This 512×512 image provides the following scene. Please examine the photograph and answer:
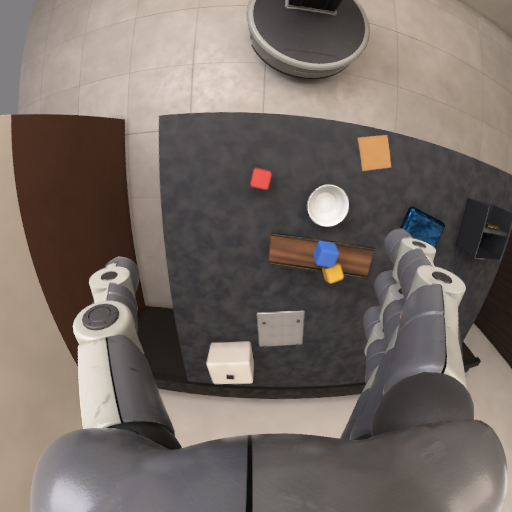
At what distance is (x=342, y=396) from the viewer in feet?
4.208

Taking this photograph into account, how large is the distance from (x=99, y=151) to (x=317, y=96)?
1193mm

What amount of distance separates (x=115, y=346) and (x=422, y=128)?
5.800ft

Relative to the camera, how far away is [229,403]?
124.0cm

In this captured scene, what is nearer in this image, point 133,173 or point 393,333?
point 393,333

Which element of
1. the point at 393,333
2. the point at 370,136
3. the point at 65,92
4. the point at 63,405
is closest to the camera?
the point at 393,333

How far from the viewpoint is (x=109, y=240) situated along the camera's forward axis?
1230 mm

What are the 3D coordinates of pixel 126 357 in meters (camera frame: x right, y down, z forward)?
(-0.046, 0.036, 0.076)

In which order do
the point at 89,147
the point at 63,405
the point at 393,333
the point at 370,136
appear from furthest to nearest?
the point at 89,147 > the point at 63,405 > the point at 370,136 > the point at 393,333

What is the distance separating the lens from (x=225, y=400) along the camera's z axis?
49.50 inches

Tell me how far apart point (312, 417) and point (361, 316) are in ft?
2.371

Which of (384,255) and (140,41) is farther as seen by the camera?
(140,41)

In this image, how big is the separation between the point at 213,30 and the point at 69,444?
64.00 inches

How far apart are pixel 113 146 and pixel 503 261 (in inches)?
123.19

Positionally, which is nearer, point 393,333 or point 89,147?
point 393,333

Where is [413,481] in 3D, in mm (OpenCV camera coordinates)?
(22, 31, 19)

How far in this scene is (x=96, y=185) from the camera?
1.049 metres

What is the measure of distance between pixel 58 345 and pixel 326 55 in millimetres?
1732

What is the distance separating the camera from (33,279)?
0.663 m

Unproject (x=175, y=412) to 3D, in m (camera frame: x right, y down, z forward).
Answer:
(-0.443, 0.862, 1.145)

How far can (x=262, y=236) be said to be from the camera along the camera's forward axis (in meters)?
0.751

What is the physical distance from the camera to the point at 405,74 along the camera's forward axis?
1046 millimetres

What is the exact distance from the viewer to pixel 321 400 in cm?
126.6
